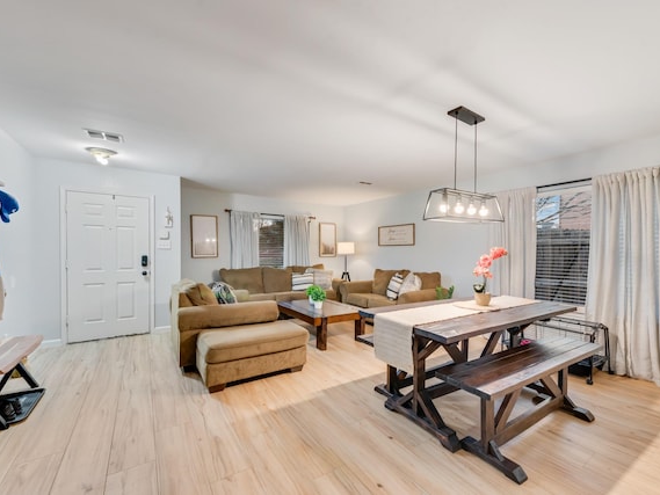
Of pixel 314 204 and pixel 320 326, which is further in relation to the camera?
pixel 314 204

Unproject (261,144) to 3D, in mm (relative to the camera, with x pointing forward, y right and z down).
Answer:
(3171, -683, -1044)

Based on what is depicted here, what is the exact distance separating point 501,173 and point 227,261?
15.6ft

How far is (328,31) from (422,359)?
210 centimetres

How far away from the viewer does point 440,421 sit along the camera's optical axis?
207cm

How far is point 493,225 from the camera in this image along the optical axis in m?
4.01

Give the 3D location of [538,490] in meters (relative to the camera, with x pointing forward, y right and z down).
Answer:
(1.56, 1.08, 1.25)

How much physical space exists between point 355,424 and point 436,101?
7.76ft

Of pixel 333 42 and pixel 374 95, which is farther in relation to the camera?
pixel 374 95

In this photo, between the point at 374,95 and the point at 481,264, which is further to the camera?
the point at 481,264

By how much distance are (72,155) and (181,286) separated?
6.66 ft

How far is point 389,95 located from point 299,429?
2.38 metres

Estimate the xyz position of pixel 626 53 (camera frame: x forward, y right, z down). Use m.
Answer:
(1.62, 1.61, -1.05)

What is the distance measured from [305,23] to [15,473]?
2799 millimetres

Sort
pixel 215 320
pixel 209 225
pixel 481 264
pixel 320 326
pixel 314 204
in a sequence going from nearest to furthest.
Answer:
1. pixel 481 264
2. pixel 215 320
3. pixel 320 326
4. pixel 209 225
5. pixel 314 204

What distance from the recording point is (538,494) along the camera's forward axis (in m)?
1.53

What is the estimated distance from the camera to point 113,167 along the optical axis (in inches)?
163

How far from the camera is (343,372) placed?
309cm

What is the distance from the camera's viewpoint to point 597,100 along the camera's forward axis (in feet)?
6.98

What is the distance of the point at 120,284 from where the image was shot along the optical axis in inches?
167

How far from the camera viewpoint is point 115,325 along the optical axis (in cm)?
423

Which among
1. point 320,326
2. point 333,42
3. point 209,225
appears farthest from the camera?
point 209,225

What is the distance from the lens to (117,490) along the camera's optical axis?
162 centimetres
